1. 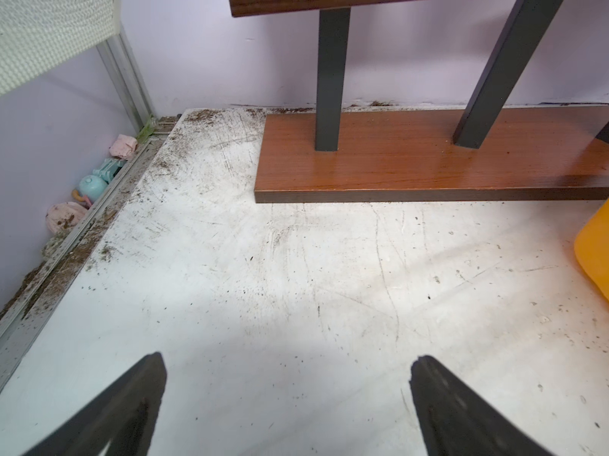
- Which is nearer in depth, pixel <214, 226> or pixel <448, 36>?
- Pixel <214, 226>.
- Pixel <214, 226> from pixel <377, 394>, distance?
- 18.3 centimetres.
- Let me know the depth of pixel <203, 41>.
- 35.4 centimetres.
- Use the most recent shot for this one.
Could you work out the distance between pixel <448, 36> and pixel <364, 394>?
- 41.4 centimetres.
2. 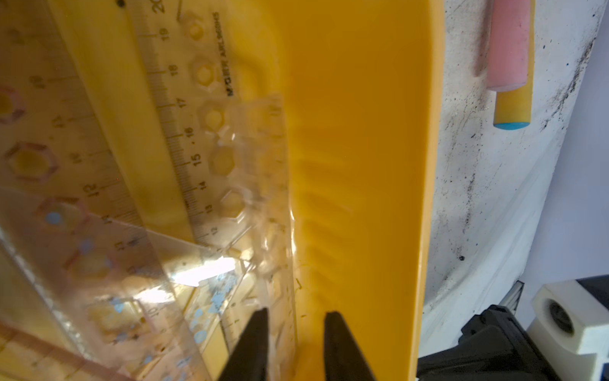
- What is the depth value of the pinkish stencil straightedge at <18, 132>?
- 6.4 centimetres.
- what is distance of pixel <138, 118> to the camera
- 8.1 centimetres.
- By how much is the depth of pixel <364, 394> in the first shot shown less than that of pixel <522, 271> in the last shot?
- 45.2 centimetres.
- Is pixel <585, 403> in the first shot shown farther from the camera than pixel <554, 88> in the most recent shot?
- Nope.
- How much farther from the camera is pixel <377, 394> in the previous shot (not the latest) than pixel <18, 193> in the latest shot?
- 9.1 centimetres.
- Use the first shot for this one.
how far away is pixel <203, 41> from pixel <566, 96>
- 52.7 centimetres.
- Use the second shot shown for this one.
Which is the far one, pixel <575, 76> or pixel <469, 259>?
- Pixel <575, 76>.
